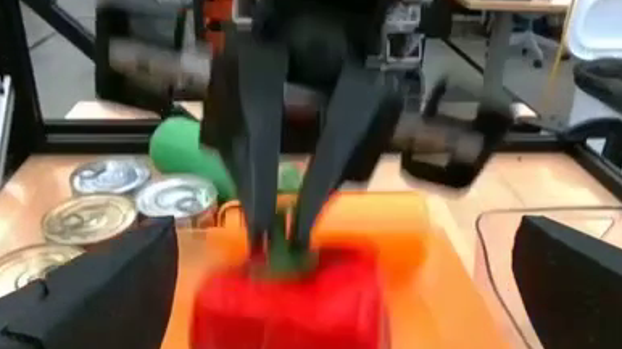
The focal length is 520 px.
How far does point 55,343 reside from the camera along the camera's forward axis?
0.207ft

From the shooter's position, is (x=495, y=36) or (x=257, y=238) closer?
(x=257, y=238)

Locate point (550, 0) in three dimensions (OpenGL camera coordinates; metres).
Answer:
(0.936, 0.682, -2.044)

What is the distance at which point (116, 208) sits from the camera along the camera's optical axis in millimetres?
492

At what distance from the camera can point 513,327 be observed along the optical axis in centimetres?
43.9

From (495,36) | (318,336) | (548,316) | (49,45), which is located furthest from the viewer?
(49,45)

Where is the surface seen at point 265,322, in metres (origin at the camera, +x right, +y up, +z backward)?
(-0.013, -0.040, -0.144)

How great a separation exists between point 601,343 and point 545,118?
755mm

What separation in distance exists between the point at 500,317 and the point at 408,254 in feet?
0.30

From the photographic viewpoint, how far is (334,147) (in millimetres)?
188

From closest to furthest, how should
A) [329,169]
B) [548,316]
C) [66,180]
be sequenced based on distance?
[548,316]
[329,169]
[66,180]

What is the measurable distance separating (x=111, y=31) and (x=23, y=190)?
0.47 m

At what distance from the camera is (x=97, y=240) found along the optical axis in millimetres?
444

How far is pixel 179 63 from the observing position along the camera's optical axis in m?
0.21

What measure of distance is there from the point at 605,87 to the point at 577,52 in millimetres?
197

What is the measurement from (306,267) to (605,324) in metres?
0.09

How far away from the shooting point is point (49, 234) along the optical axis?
1.483 feet

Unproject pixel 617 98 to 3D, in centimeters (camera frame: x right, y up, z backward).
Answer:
(101.1, 25.1, -174.4)

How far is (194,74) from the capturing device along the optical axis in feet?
0.72

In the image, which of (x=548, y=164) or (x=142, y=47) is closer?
(x=142, y=47)

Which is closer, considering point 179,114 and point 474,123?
point 474,123

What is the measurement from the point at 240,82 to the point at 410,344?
294 mm

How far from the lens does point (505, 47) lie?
7.638 feet
